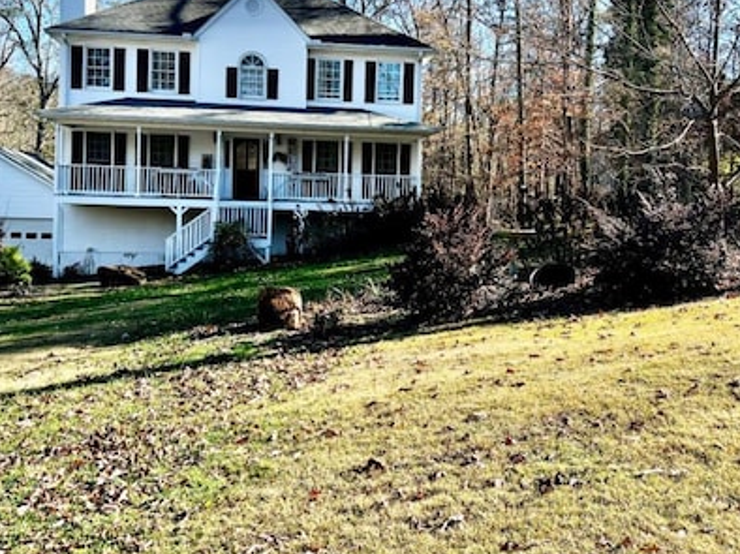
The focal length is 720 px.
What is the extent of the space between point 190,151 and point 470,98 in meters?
10.5

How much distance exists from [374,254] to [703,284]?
10247mm

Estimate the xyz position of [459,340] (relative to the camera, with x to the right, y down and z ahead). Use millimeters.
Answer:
(1083, 757, 8820)

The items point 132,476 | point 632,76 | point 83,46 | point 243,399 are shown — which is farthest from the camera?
point 83,46

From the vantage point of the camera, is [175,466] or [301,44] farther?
[301,44]

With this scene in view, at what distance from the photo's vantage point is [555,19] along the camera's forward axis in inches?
822

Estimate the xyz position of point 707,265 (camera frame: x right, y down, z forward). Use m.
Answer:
(4.35, -0.15, 9.24)

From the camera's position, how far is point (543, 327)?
8939 mm

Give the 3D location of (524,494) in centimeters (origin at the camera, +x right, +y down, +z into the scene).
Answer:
(97, 135, 464)

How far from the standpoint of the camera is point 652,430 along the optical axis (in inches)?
205

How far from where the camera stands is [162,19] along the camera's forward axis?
22.4 metres

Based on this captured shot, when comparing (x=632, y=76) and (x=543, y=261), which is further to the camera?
(x=632, y=76)

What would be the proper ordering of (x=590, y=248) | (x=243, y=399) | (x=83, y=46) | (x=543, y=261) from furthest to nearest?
(x=83, y=46) → (x=543, y=261) → (x=590, y=248) → (x=243, y=399)

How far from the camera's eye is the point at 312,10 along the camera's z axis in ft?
79.5

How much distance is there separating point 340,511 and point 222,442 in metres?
1.86

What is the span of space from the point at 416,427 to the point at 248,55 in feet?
60.9

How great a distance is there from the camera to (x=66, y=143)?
21294 millimetres

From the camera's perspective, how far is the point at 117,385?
8.59 meters

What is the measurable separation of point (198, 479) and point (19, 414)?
3.21 meters

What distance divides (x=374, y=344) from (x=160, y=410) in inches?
113

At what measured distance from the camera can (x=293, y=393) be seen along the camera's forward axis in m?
7.48

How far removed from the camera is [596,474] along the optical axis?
476 cm

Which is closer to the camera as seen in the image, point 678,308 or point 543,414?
point 543,414
